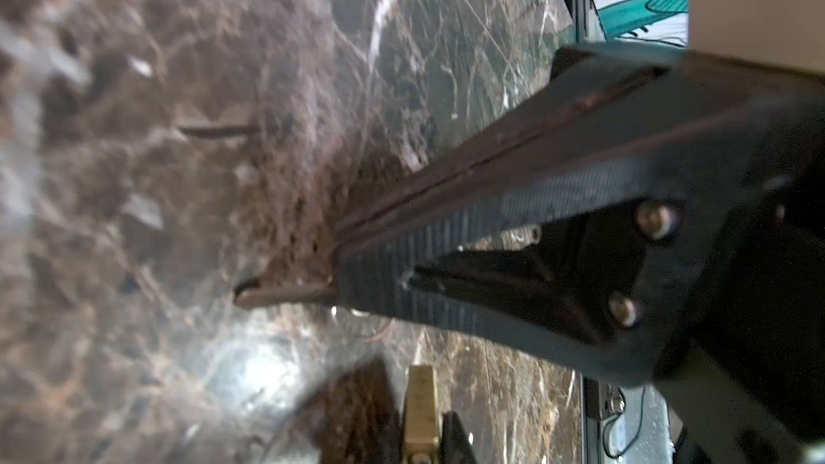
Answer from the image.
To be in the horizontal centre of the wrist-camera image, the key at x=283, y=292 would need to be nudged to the right.
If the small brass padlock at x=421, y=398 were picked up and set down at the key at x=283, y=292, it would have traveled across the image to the left.
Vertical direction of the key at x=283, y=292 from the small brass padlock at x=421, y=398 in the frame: up
